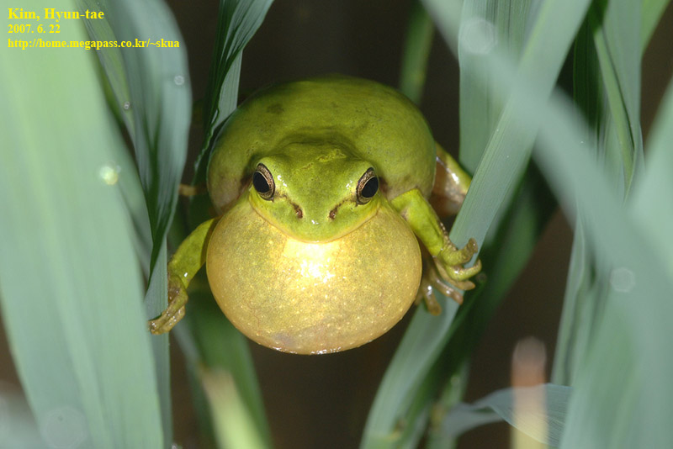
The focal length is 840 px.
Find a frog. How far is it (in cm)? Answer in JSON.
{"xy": [325, 219], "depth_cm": 7.6}
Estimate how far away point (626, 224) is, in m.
0.053
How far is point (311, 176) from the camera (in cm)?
7.7
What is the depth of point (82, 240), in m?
0.057
